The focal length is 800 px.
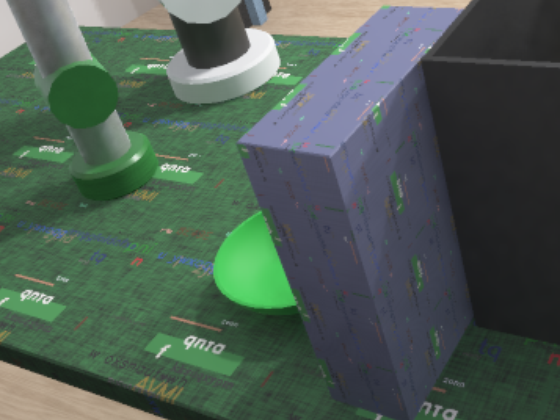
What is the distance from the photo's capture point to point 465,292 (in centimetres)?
56.1

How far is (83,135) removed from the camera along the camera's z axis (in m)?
0.83

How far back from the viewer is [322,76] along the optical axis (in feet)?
1.55

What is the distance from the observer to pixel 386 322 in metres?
0.48

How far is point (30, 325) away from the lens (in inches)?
28.74

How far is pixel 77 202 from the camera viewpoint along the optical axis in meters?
0.87
